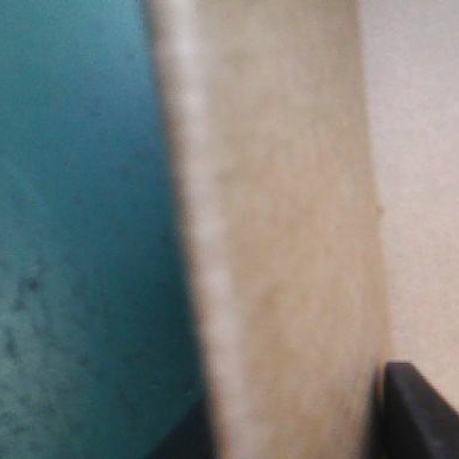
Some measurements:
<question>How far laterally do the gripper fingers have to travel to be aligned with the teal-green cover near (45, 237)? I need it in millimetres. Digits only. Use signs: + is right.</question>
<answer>-80</answer>
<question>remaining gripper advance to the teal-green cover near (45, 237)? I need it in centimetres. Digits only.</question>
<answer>6.5</answer>
